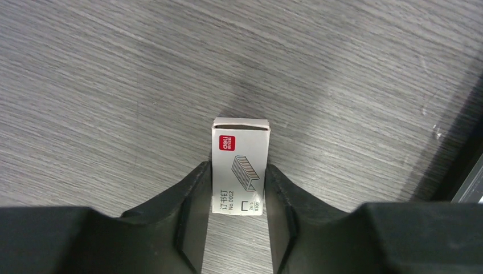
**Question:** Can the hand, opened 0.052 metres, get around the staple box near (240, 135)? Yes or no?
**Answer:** Yes

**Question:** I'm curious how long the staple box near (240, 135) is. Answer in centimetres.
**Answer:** Roughly 5.7 centimetres

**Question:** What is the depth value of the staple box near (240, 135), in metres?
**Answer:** Roughly 0.128 metres

